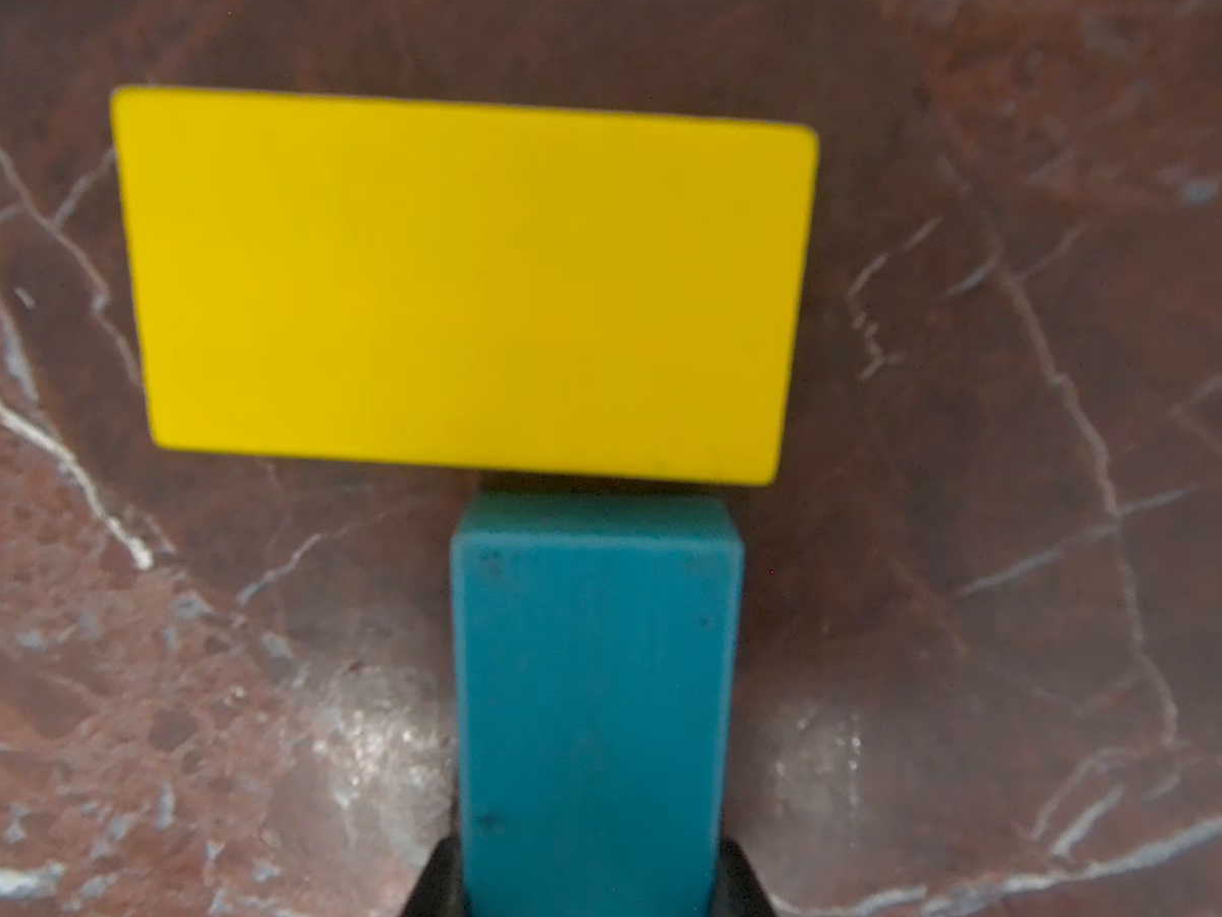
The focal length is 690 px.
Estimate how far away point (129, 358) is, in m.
0.080
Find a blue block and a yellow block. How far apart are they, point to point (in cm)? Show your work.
Blue block: at (593, 586), depth ≈ 7.0 cm
Yellow block: at (429, 284), depth ≈ 6.1 cm
Offset in the image plane ≈ 3.0 cm
Depth offset = 7.0 - 6.1 = 0.9 cm
Total distance = sqrt(offset in the image plane^2 + depth offset^2) = sqrt(3.0^2 + 0.9^2) = 3.1 cm
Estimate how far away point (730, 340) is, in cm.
6.2
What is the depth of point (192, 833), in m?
0.098
